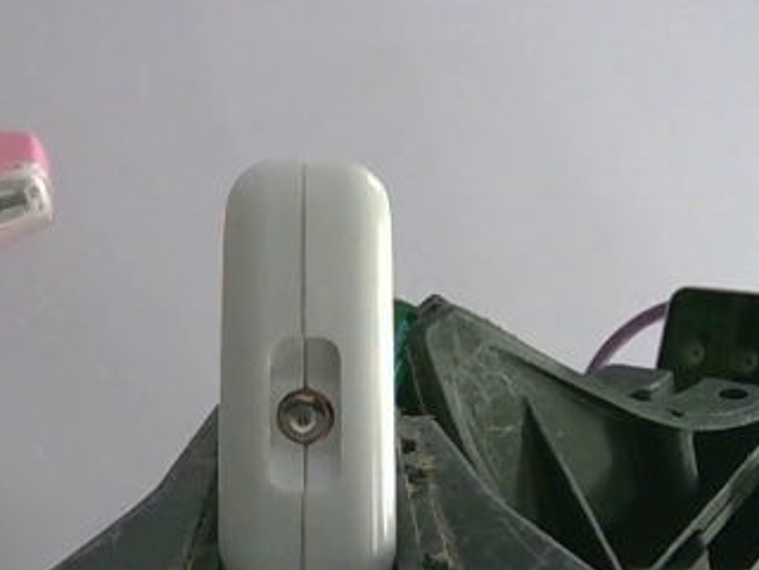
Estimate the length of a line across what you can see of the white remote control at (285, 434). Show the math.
Actual span ≈ 1.7 cm
Endpoints: (219, 434), (392, 434)
Span in pixels = 392 - 219 = 173 px
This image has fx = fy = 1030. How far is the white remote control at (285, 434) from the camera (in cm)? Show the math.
Depth = focal length · actual span / span in pixels = 1030 · 1.7 / 173 = 10.1 cm
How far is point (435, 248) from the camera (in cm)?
87.6
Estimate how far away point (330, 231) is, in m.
0.100
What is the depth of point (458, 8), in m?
0.910
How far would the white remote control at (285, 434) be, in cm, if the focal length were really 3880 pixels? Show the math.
Depth = focal length · actual span / span in pixels = 3880 · 1.7 / 173 = 38.1 cm
